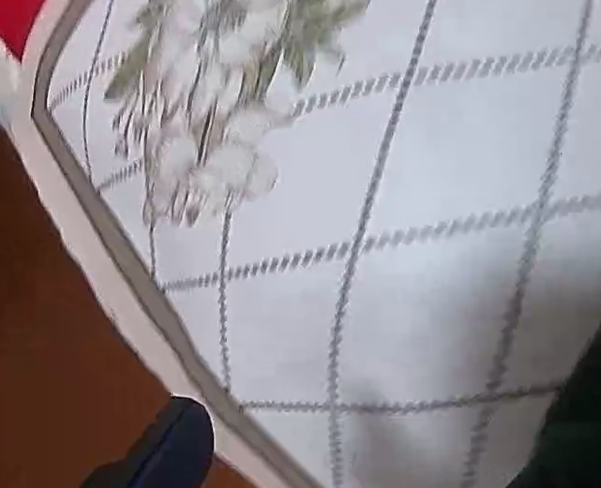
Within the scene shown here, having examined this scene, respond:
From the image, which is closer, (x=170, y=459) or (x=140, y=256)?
(x=170, y=459)

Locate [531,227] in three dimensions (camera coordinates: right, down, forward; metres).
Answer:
(0.069, -0.005, 0.161)

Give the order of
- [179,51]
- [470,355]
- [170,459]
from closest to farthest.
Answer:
[170,459] < [470,355] < [179,51]

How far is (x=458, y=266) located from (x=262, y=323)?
8.3 cm

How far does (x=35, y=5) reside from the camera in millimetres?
339

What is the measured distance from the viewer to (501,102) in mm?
171

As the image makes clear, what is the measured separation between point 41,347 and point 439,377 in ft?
3.447

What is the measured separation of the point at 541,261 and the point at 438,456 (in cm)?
7.7

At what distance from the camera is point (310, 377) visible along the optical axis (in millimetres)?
211

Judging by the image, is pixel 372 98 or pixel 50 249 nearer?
pixel 372 98

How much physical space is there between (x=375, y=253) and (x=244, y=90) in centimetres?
8.7

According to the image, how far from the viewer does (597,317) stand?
150mm

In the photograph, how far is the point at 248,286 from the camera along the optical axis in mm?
222

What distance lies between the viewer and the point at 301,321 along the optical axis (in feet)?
0.687

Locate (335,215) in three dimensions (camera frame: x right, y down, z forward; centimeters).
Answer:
(1.2, -1.0, 19.9)

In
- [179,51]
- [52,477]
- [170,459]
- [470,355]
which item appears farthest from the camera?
[52,477]

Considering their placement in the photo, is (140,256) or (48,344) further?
(48,344)

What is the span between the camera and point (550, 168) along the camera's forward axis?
0.161 metres

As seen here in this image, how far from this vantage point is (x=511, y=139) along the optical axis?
0.550 ft

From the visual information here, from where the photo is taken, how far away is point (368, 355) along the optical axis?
19.4 centimetres

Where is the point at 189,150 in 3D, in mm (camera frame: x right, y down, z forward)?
(-48, -39, 239)

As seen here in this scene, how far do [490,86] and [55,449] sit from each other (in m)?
1.108

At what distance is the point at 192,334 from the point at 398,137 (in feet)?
0.418
